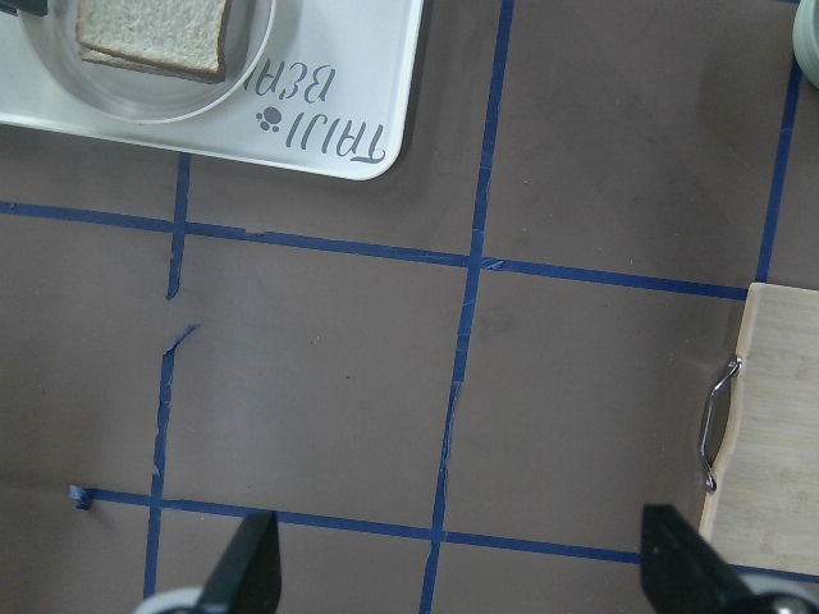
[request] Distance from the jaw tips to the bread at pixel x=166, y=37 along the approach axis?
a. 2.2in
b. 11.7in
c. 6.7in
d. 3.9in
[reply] b
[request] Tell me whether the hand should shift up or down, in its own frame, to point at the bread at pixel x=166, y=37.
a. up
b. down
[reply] a
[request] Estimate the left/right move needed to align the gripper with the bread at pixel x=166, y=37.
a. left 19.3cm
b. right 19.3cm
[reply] a
